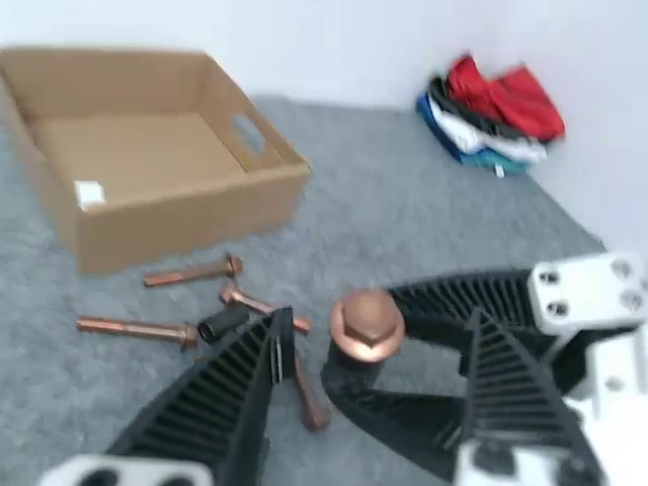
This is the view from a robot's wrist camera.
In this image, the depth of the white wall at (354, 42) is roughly 23.8 inches.
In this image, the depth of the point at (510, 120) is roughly 26.7 inches.
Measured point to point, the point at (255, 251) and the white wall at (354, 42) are 14.0 inches apart.
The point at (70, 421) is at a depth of 10.2 inches.
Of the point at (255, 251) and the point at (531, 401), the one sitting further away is the point at (255, 251).
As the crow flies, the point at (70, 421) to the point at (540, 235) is 22.5 inches.
